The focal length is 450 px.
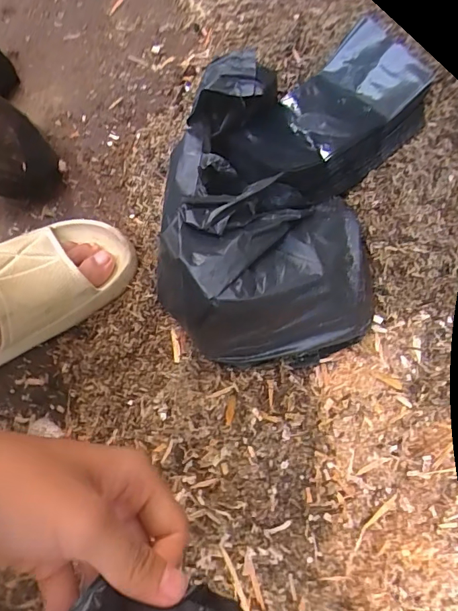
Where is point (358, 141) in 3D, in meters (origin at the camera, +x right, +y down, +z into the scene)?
(0.103, -0.131, 0.361)

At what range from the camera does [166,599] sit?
0.206m

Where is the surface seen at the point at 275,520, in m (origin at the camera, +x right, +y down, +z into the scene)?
(0.038, 0.173, 0.364)

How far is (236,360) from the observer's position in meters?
0.359

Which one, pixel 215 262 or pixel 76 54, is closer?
pixel 215 262

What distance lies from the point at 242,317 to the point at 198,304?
3.2 cm

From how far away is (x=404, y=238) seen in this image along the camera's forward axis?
37.3 cm

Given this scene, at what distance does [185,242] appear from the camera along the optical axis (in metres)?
0.318

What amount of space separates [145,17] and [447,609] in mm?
722

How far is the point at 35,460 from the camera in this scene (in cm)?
20.0

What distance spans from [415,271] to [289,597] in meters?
0.283

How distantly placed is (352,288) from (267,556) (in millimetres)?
226

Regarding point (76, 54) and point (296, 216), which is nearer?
point (296, 216)

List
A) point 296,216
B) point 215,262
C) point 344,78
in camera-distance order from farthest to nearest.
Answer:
point 344,78 > point 296,216 > point 215,262

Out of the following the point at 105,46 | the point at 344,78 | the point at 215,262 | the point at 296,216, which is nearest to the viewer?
the point at 215,262

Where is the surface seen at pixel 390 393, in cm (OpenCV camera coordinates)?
(13.9, 7.6, 38.9)

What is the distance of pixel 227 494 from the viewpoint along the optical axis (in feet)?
1.189

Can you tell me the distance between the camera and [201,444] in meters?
0.367

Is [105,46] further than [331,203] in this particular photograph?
Yes

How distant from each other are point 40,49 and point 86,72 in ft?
0.248

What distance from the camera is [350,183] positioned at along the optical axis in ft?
1.265

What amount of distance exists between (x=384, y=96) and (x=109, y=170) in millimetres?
309

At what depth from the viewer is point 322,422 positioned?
0.382 meters
